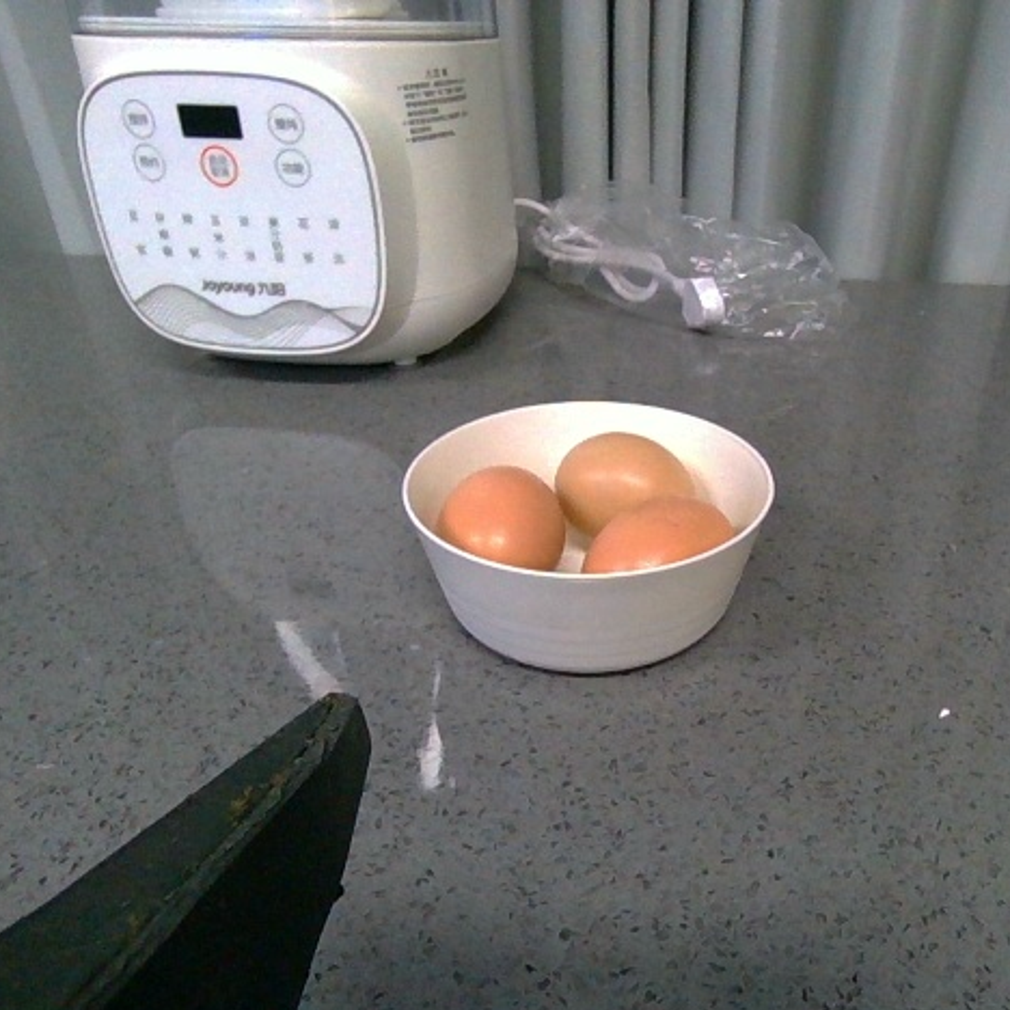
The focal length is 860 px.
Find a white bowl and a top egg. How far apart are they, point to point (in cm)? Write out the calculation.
White bowl: pixel (566, 620), depth ~ 24.2 cm
Top egg: pixel (613, 473), depth ~ 29.3 cm
Difference across the image ~ 4.6 cm
Depth difference = 29.3 - 24.2 = 5.1 cm
Distance = sqrt(difference across the image**2 + depth difference**2) = sqrt(4.6**2 + 5.1**2) = 6.9 cm
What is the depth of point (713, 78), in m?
0.61
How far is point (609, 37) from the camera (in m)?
0.60
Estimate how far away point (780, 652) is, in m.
0.28
